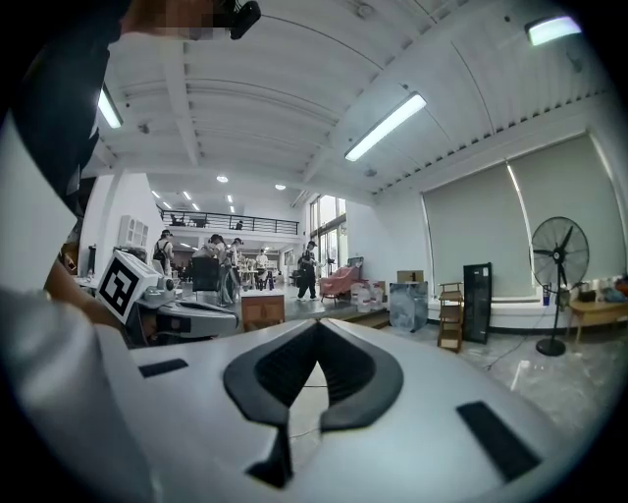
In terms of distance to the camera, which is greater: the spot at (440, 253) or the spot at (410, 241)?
The spot at (410, 241)
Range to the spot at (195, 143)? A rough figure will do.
~1.5 m
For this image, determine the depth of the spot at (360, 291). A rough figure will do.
~2.9 m
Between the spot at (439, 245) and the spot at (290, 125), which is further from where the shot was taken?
The spot at (439, 245)
